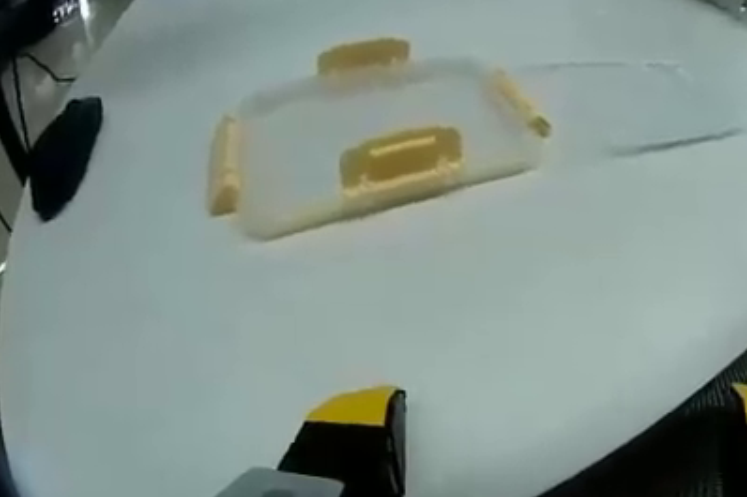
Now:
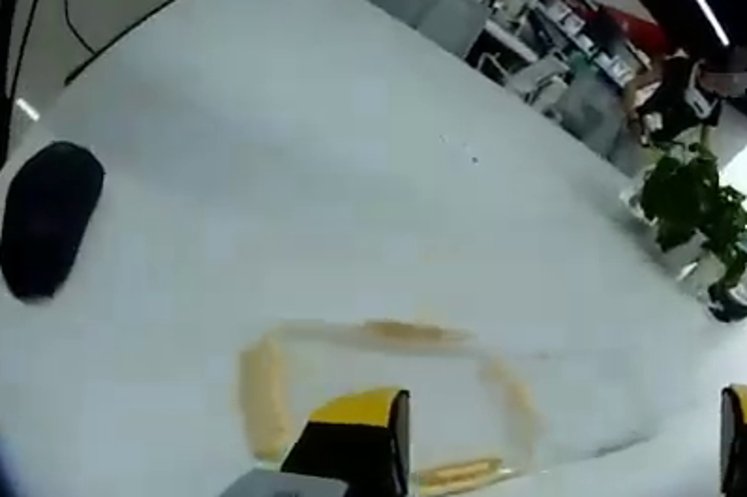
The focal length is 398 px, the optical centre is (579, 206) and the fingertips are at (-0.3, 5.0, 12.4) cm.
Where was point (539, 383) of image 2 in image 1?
[551, 89]
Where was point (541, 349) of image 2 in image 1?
[554, 62]
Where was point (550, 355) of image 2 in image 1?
[566, 65]
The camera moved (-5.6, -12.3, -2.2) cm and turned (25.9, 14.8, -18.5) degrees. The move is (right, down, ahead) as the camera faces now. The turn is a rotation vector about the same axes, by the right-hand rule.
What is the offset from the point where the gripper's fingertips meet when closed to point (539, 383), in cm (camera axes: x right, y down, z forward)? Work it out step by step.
Match in image 1: (551, 89)
Lens distortion: too large to triangulate
Depth ≈ 32.0 cm
Right of the camera ≈ -3.5 cm
Down from the camera ≈ 15.3 cm
From the fingertips = (right, down, depth) − fingertips = (-3.5, 15.3, 32.0) − (-0.3, 5.0, 12.4) = (-3.2, 10.3, 19.6) cm
Between the fingers? no
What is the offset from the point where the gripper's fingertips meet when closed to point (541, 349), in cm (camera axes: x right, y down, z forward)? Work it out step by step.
Match in image 1: (554, 62)
Lens distortion: too large to triangulate
Depth ≈ 36.1 cm
Right of the camera ≈ -3.6 cm
Down from the camera ≈ 13.6 cm
From the fingertips = (right, down, depth) − fingertips = (-3.6, 13.6, 36.1) − (-0.3, 5.0, 12.4) = (-3.3, 8.6, 23.7) cm
Between the fingers? no
